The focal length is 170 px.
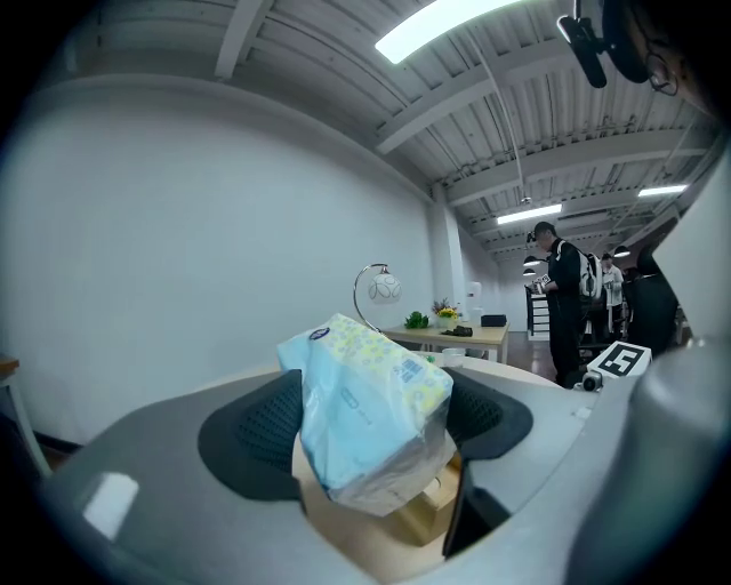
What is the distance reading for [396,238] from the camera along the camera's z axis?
1.943 m

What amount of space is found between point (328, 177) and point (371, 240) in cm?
72.6

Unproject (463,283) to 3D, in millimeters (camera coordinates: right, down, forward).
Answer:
(1496, -85, 2510)

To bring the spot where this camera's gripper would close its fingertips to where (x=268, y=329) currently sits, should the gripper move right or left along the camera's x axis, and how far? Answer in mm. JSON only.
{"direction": "left", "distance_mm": 649}

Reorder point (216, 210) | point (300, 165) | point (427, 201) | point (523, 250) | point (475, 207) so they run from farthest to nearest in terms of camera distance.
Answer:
point (523, 250)
point (475, 207)
point (427, 201)
point (300, 165)
point (216, 210)

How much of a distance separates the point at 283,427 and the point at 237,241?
4.033 feet

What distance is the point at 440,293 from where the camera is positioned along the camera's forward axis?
94.35 inches

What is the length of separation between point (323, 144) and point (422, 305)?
2.135 meters

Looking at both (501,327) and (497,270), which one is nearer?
(501,327)

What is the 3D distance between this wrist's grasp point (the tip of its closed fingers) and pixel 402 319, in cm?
181.6

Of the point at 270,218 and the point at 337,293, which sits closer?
the point at 270,218

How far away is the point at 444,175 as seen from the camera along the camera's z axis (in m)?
2.436

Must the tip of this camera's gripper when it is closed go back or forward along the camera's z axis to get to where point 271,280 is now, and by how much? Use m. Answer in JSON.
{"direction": "forward", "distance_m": 0.950}

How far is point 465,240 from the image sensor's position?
3426mm

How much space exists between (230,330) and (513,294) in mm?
6290

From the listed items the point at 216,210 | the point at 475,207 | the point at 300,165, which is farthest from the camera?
the point at 475,207

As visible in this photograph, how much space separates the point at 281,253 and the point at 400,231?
1.403 meters

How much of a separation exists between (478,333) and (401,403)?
4.560 ft

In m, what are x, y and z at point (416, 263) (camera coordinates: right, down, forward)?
(0.623, -0.335, 2.157)

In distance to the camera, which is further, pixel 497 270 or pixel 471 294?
pixel 497 270

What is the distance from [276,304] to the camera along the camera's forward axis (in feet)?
3.515

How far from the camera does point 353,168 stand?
5.274 feet

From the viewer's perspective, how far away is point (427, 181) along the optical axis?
8.294 feet

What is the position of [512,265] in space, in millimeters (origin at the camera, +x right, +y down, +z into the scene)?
(4476, -736, 4416)

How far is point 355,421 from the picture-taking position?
6.1cm

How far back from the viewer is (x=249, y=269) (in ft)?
3.193

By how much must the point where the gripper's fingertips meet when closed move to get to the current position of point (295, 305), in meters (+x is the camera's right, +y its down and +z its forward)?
(-0.515, 0.061, 1.040)
